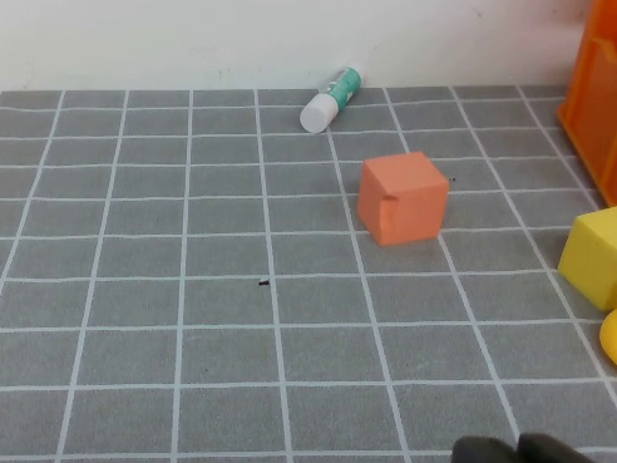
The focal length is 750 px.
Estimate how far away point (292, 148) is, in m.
0.516
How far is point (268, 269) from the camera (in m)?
0.420
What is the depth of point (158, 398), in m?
0.349
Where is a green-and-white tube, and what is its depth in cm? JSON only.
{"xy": [329, 102], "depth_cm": 52.7}
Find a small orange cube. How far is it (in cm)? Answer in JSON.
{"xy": [404, 188], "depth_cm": 41.5}
